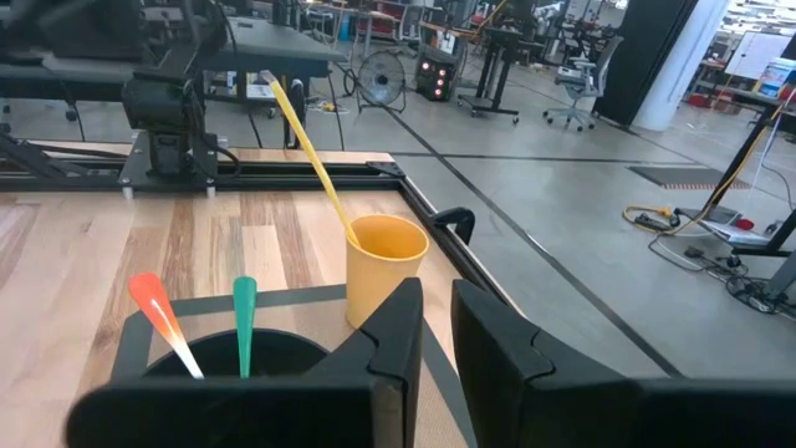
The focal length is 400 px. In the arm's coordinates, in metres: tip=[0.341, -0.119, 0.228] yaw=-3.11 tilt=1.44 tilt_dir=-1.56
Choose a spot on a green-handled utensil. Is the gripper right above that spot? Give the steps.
Green-handled utensil: at (244, 316)
Spot straight below the gripper: below the image
Offset right in the image: about -0.099 m
Offset up in the image: about 0.141 m
Image right, in the arm's axes = (cos(yaw), sin(yaw)) = (cos(-3.11), sin(-3.11)) = (-1.000, -0.032)
Image up, in the arm's axes = (-sin(yaw), cos(yaw)) = (0.032, -1.000)
Move = offset right * image right + offset up * image up = -0.099 * (-1.000, -0.032) + 0.141 * (0.032, -1.000) = (0.104, -0.138) m
Target = tip + move = (0.341, -0.119) + (0.104, -0.138) = (0.445, -0.257) m
Length of the move = sqrt(0.104^2 + (-0.138)^2) = 0.173 m
Lined up (within 0.02 m)? 0.173 >= 0.02, so no
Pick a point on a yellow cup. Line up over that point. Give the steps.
Yellow cup: at (387, 269)
Spot straight below the gripper: below the image
Offset right in the image: about 0.004 m
Offset up in the image: about 0.210 m
Image right, in the arm's axes = (cos(yaw), sin(yaw)) = (cos(-3.11), sin(-3.11)) = (-1.000, -0.032)
Image up, in the arm's axes = (-sin(yaw), cos(yaw)) = (0.032, -1.000)
Move = offset right * image right + offset up * image up = 0.004 * (-1.000, -0.032) + 0.210 * (0.032, -1.000) = (0.003, -0.210) m
Target = tip + move = (0.341, -0.119) + (0.003, -0.210) = (0.344, -0.329) m
Length of the move = sqrt(0.003^2 + (-0.210)^2) = 0.210 m
Lined up already (within 0.02 m)? 0.210 >= 0.02, so no
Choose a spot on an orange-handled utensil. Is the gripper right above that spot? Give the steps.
Orange-handled utensil: at (157, 310)
Spot straight below the gripper: below the image
Offset right in the image: about -0.151 m
Offset up in the image: about 0.124 m
Image right, in the arm's axes = (cos(yaw), sin(yaw)) = (cos(-3.11), sin(-3.11)) = (-1.000, -0.032)
Image up, in the arm's axes = (-sin(yaw), cos(yaw)) = (0.032, -1.000)
Move = offset right * image right + offset up * image up = -0.151 * (-1.000, -0.032) + 0.124 * (0.032, -1.000) = (0.155, -0.119) m
Target = tip + move = (0.341, -0.119) + (0.155, -0.119) = (0.496, -0.238) m
Length of the move = sqrt(0.155^2 + (-0.119)^2) = 0.195 m
Lined up (within 0.02 m)? 0.195 >= 0.02, so no
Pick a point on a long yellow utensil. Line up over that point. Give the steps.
Long yellow utensil: at (311, 148)
Spot straight below the gripper: below the image
Offset right in the image: about -0.073 m
Offset up in the image: about 0.220 m
Image right, in the arm's axes = (cos(yaw), sin(yaw)) = (cos(-3.11), sin(-3.11)) = (-1.000, -0.032)
Image up, in the arm's axes = (-sin(yaw), cos(yaw)) = (0.032, -1.000)
Move = offset right * image right + offset up * image up = -0.073 * (-1.000, -0.032) + 0.220 * (0.032, -1.000) = (0.080, -0.218) m
Target = tip + move = (0.341, -0.119) + (0.080, -0.218) = (0.421, -0.337) m
Length of the move = sqrt(0.080^2 + (-0.218)^2) = 0.232 m
Lined up already (within 0.02 m)? 0.232 >= 0.02, so no
